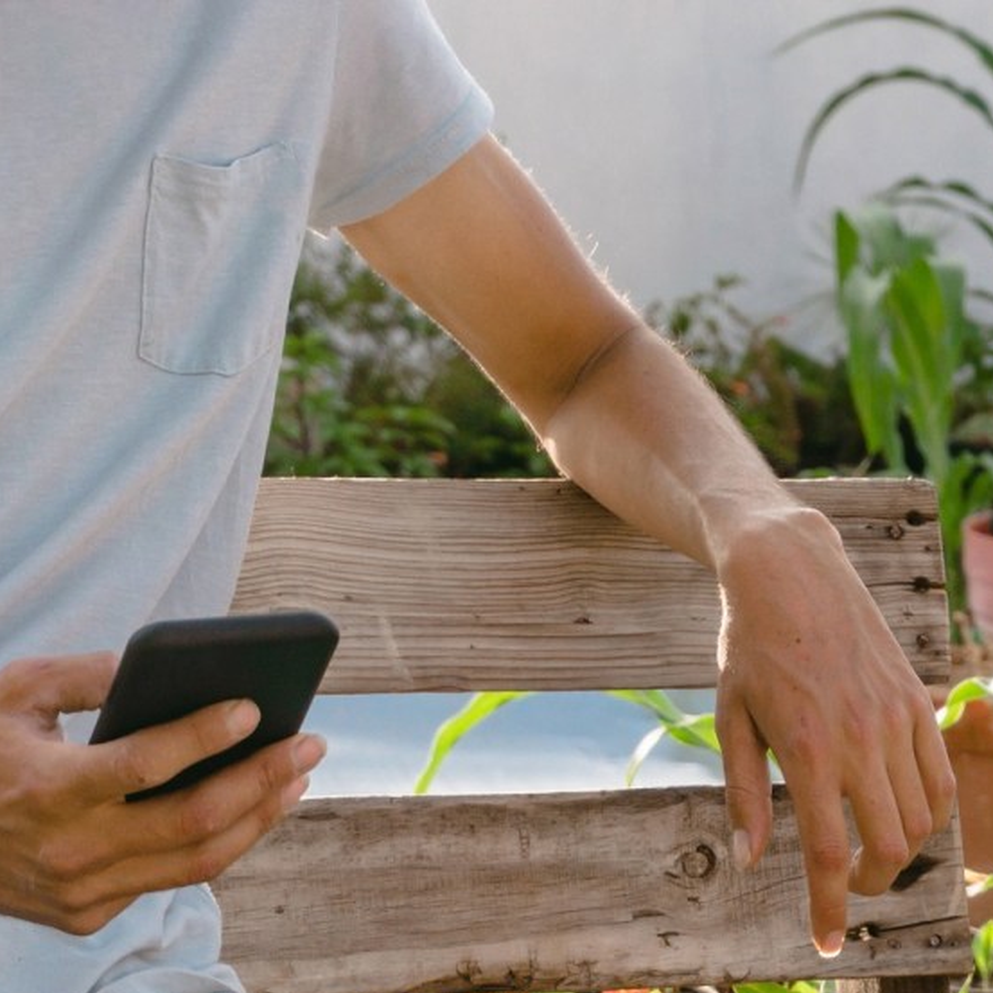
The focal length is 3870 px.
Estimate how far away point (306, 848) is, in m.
2.417
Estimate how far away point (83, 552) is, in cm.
214.6
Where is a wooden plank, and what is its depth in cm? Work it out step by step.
Location: (553, 896)
Opposite edges: (218, 896), (961, 904)
Size in pixels = sqrt((961 - 218)^2 + (904 - 896)^2) = 743 px
Actual size ≈ 47.1 cm
Depth = focal length * actual size / size in pixels = 3870 * 47.1 / 743 = 245.3 cm
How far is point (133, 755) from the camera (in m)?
1.929
